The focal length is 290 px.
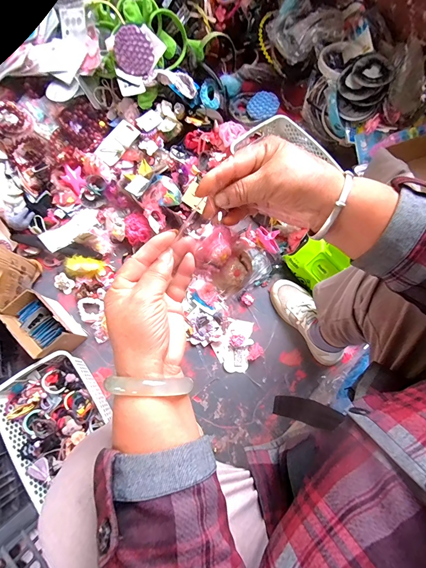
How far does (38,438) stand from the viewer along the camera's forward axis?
2.125 ft

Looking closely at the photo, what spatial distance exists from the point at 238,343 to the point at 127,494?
0.527 meters

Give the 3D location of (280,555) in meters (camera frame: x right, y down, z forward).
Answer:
(0.048, 0.193, 0.207)

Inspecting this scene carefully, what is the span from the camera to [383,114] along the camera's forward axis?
2.431 ft

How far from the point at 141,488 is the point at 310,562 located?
11.9 centimetres

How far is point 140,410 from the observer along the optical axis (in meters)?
0.222

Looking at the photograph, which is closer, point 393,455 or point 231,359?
point 393,455

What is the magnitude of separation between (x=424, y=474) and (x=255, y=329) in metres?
0.583

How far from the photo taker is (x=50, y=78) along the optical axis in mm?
794

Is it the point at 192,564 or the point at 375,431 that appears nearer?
the point at 192,564

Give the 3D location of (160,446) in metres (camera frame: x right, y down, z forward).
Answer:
(-0.039, 0.122, 0.217)

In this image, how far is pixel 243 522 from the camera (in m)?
0.317

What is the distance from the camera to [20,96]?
0.805 m

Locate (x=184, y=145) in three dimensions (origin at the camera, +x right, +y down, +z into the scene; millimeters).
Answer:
(-89, -438, 921)

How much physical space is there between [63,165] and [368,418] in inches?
34.49

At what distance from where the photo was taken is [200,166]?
89.3cm

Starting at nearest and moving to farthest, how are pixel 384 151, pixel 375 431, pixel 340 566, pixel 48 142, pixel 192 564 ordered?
pixel 340 566
pixel 192 564
pixel 375 431
pixel 384 151
pixel 48 142

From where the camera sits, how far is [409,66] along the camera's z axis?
0.688 m

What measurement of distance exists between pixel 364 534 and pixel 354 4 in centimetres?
125.8

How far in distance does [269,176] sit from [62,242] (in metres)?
0.708

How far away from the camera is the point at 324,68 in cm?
78.5

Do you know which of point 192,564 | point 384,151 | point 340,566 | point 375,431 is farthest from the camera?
point 384,151

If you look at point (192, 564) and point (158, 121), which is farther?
point (158, 121)
